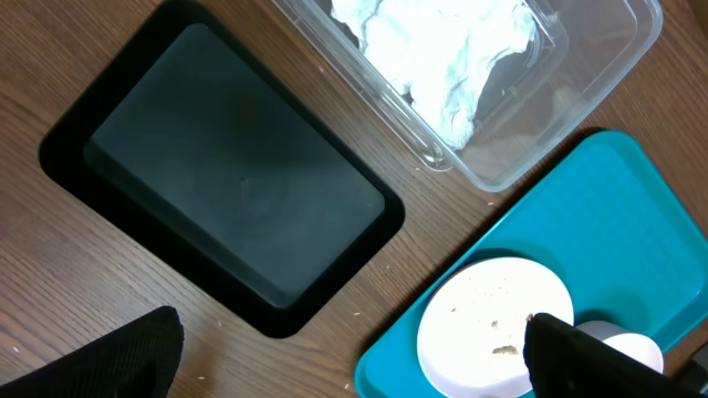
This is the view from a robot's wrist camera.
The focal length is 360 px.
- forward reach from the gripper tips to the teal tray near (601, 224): 290 mm
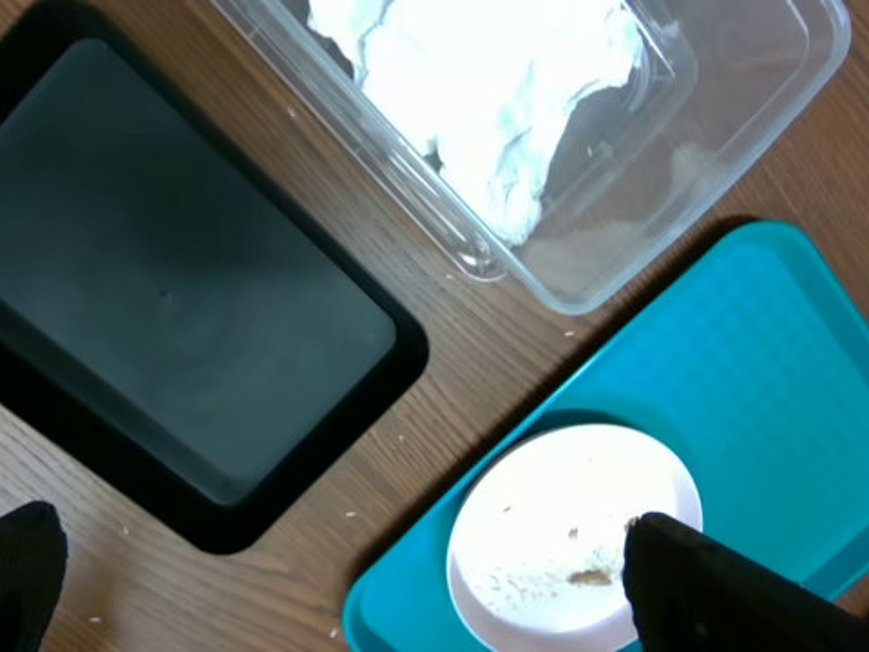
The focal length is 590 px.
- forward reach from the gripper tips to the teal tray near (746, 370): 289 mm
